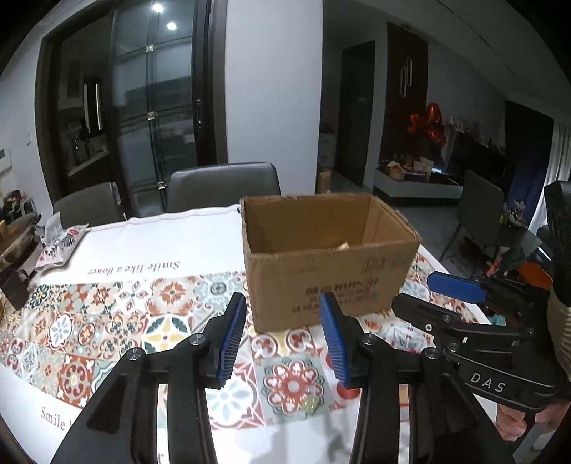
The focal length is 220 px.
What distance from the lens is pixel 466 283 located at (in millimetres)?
129

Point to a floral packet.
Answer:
[61,246]

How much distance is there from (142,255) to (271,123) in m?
1.12

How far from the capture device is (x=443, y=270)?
0.42 meters

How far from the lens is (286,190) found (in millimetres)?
1505

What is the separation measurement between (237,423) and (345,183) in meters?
3.15

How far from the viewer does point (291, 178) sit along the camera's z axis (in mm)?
1461

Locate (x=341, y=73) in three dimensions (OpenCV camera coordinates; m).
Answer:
(0.921, -2.668, 2.607)

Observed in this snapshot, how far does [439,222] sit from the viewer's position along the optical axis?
2146 mm

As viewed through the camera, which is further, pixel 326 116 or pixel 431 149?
pixel 326 116

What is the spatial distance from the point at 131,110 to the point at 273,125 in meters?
0.99

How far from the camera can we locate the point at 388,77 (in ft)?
5.61

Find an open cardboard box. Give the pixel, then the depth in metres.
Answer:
[321,271], 0.247 metres

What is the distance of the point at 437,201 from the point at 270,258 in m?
3.19

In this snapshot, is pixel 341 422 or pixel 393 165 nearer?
pixel 341 422

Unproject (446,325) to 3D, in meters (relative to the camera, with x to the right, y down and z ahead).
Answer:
(0.089, 0.045, 0.088)

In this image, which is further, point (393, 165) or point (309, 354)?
point (393, 165)

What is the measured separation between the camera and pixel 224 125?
1.16m

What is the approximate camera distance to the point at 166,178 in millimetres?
1357
